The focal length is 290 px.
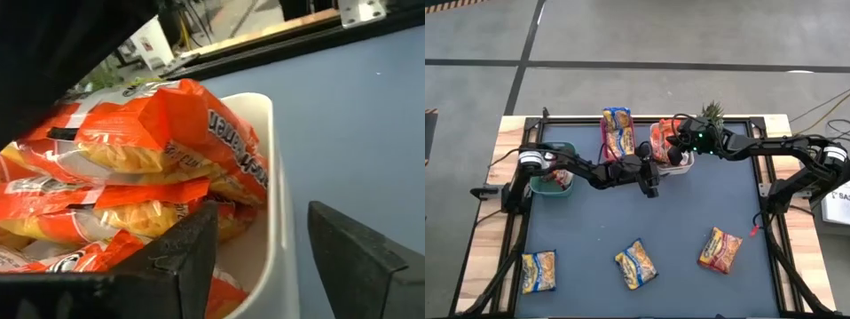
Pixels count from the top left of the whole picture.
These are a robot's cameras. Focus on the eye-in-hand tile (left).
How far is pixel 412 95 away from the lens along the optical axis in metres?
0.227

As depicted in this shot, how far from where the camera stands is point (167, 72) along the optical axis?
0.476 m

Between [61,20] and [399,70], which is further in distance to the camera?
[399,70]

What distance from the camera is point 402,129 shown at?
204 millimetres

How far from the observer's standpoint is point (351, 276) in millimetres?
71

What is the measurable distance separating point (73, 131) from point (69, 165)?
0.015 m

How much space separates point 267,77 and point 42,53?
0.940 ft

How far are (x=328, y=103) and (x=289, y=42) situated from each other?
150 millimetres

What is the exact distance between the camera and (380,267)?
0.058m

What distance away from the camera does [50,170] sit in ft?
0.424

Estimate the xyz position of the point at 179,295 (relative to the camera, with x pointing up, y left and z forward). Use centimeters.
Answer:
(-2.9, 0.7, 6.1)

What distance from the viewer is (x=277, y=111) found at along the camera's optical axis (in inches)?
11.34

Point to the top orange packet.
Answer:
[155, 134]

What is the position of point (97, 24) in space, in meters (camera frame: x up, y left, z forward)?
(0.049, 0.042, 0.109)

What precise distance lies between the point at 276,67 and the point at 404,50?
0.475 feet

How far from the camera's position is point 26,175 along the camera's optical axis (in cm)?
15.6

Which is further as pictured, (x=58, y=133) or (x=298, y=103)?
(x=298, y=103)

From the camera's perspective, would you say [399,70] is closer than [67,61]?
No
